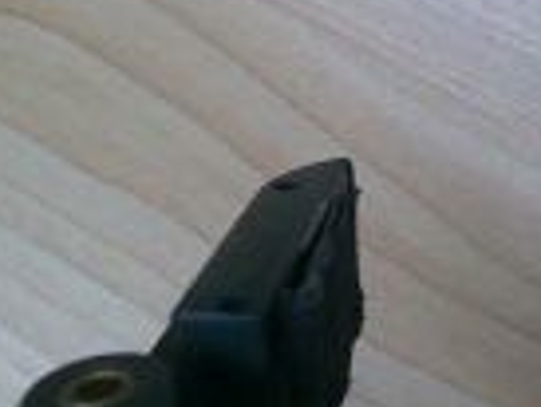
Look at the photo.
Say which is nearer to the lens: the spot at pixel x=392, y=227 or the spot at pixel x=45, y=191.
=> The nearer one is the spot at pixel x=392, y=227.
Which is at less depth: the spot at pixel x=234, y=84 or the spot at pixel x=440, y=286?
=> The spot at pixel x=440, y=286 is closer.
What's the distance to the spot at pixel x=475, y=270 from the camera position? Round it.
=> I'd say 14 cm.
